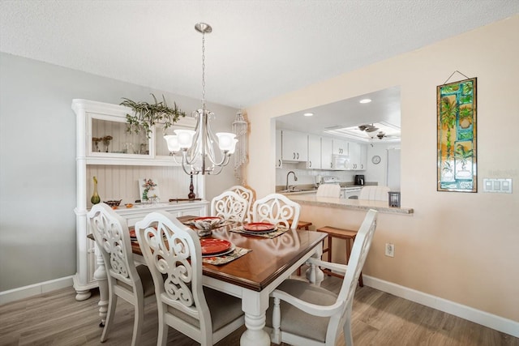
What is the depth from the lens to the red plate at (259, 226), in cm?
201.2
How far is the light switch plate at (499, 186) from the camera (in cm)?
187.8
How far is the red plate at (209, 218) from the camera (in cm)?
223.3
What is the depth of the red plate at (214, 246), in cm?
151.5
